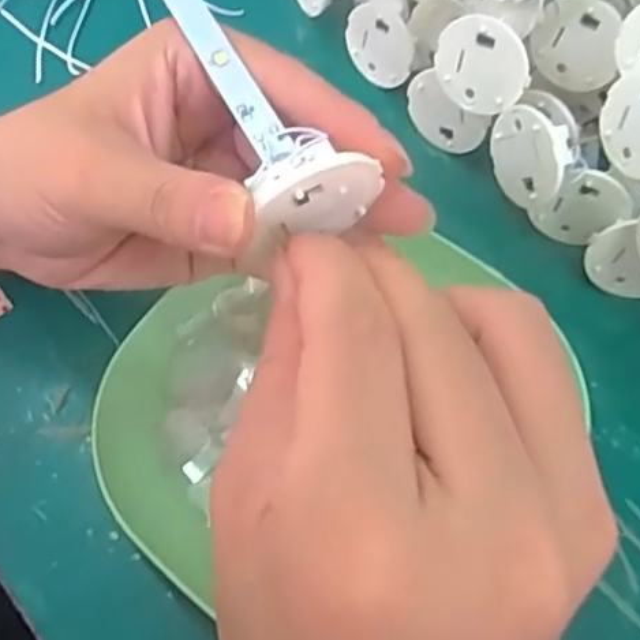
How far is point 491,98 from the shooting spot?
11.36 inches

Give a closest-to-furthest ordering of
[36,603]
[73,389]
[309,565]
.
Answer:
[309,565]
[36,603]
[73,389]

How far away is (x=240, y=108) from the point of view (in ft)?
0.638

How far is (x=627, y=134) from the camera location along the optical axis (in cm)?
28.0

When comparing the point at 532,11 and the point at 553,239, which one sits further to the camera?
the point at 553,239

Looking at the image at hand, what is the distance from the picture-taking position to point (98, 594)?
25.3 cm

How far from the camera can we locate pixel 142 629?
250mm

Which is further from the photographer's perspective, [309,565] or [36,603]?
[36,603]

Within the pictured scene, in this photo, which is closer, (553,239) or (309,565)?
(309,565)

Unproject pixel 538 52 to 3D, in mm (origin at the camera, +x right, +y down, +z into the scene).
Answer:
(91, -111, 305)

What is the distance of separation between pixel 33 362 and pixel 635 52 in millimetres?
249

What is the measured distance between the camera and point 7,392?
0.280 metres

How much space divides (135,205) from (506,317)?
0.090 meters

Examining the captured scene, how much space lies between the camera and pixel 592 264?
0.969 ft

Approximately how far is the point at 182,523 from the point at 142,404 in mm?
43

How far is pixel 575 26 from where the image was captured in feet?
0.957

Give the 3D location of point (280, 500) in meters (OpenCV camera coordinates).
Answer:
(-0.007, 0.029, 0.134)

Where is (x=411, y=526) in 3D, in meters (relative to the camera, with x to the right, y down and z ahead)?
(0.015, 0.032, 0.128)

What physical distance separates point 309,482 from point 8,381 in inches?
7.29

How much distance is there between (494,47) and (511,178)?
5.1cm

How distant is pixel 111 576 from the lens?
0.255m

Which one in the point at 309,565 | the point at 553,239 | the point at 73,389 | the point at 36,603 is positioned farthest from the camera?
the point at 553,239

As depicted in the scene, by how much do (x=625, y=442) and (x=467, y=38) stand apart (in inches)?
6.28
